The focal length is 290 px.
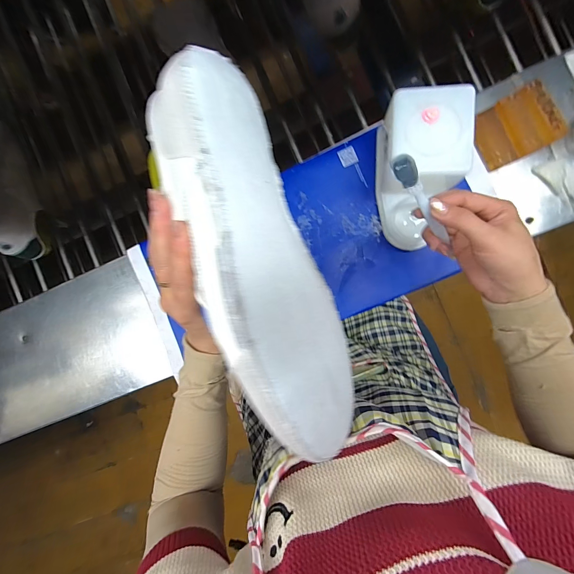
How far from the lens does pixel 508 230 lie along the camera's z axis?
257 mm

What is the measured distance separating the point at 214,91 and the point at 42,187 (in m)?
0.875

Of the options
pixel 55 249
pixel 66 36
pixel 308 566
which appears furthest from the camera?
pixel 66 36

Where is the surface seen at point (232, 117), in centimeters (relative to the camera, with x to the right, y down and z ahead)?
(-3.7, -11.5, 19.4)

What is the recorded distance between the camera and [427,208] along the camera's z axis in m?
0.276

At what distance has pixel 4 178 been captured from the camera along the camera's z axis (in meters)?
0.520

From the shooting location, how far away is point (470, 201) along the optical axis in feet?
0.905

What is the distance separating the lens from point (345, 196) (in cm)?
46.7

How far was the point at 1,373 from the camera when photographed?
1.878 ft

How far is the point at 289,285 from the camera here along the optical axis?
0.187m

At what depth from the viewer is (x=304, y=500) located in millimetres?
208

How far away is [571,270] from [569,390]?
119.0 centimetres

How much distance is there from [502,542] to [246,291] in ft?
0.611

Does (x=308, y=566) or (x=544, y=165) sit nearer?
(x=308, y=566)

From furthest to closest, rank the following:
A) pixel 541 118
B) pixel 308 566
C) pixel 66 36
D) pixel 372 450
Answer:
pixel 66 36 → pixel 541 118 → pixel 372 450 → pixel 308 566

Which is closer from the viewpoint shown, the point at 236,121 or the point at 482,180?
the point at 236,121

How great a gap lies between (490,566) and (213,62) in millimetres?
332

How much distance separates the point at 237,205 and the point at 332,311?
10.5cm

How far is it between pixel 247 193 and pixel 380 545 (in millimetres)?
223

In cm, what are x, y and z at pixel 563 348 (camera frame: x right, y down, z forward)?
(26.7, 6.0, 27.6)

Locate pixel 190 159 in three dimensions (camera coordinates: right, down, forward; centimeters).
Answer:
(-5.9, -7.8, 17.6)

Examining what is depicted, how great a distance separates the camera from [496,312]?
0.968 ft
